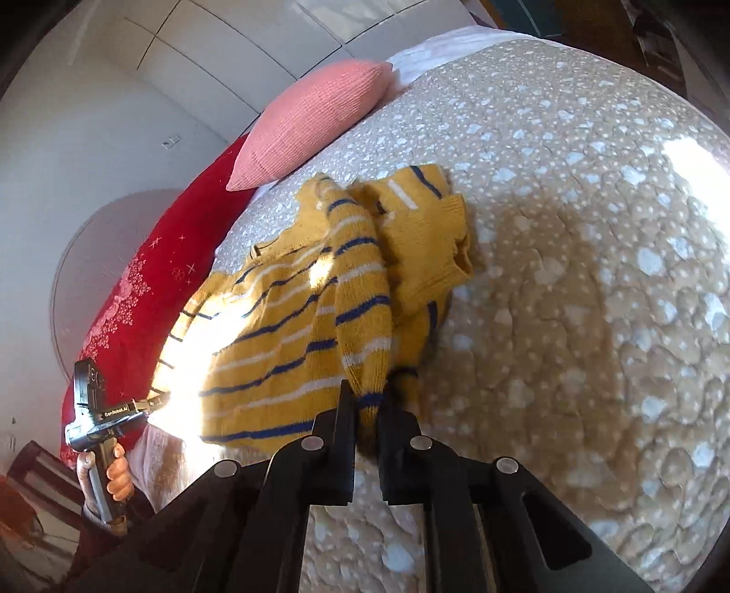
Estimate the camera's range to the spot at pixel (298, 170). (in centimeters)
About 55.0 centimeters
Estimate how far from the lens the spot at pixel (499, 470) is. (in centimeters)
About 6.5 centimeters
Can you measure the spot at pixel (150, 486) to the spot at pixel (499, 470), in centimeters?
About 56.5 centimeters
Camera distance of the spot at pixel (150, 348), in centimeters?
About 51.1 centimeters
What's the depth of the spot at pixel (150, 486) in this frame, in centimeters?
About 32.9 centimeters
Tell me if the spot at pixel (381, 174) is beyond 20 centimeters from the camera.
Yes
